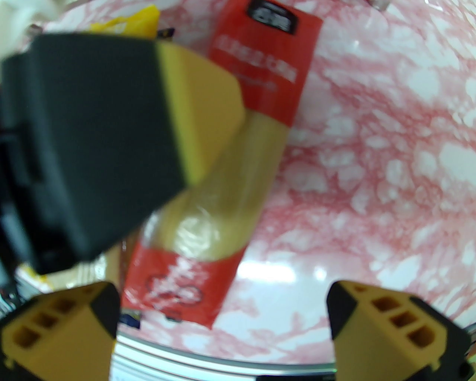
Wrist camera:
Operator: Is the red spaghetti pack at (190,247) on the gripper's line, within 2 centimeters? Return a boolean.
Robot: False
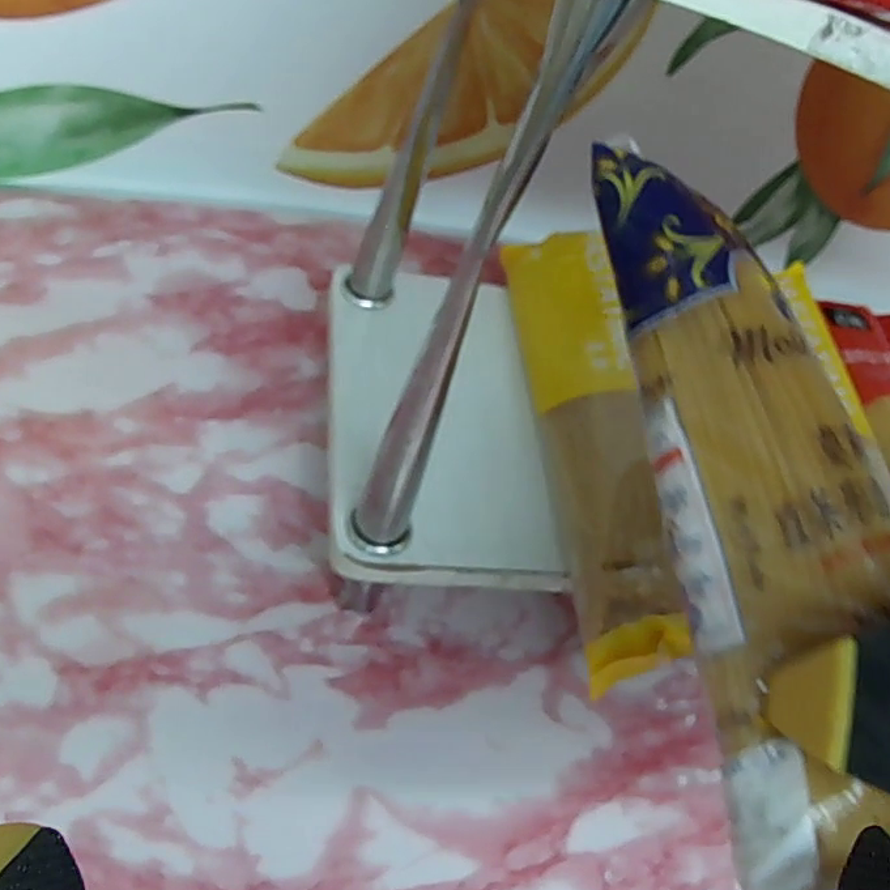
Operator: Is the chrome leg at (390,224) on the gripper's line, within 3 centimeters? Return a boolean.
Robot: True
